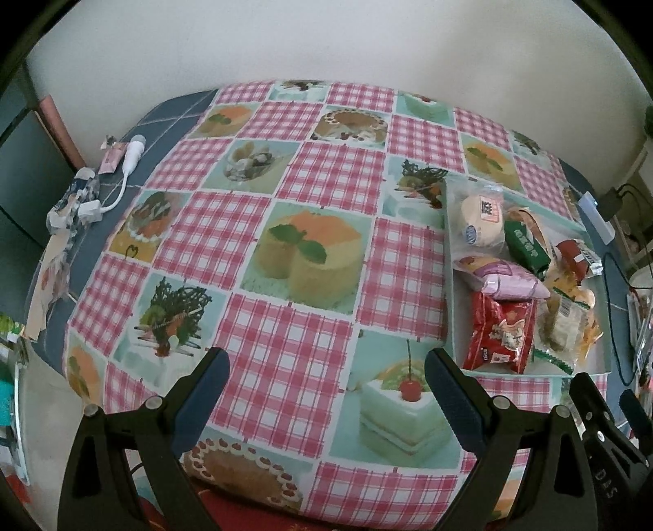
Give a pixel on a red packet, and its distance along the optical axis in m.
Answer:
[500, 333], 0.167 m

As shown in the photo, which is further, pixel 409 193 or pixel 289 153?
pixel 289 153

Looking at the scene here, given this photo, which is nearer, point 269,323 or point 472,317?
point 472,317

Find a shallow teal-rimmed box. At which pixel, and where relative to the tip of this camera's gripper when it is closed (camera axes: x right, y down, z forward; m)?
(451, 262), offset (0.115, -0.052, 0.078)

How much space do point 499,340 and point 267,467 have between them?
0.710ft

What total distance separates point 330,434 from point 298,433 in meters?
0.025

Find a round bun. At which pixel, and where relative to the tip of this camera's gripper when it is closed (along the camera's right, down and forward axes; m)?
[480, 223], offset (0.154, -0.092, 0.080)

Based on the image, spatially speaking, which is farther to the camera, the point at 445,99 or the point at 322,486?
the point at 445,99

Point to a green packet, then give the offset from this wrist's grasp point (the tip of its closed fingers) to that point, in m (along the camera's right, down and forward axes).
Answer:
(525,245), offset (0.207, -0.071, 0.067)

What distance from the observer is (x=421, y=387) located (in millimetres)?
192

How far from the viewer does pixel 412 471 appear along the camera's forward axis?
15.2cm

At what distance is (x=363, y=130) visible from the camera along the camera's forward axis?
339 millimetres

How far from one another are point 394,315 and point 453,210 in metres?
0.129

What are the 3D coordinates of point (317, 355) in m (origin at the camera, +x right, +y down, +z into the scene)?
(-0.007, 0.063, 0.207)

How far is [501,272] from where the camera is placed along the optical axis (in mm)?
183

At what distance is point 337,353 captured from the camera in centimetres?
20.8

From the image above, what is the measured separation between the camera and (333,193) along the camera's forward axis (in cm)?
28.3

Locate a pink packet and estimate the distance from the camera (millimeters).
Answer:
[514, 284], 181 millimeters

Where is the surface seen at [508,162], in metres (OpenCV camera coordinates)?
(0.323, -0.209, 0.318)

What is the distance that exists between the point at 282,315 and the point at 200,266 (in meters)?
0.109

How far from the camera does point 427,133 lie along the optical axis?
13.27 inches

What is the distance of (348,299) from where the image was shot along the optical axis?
0.228 m
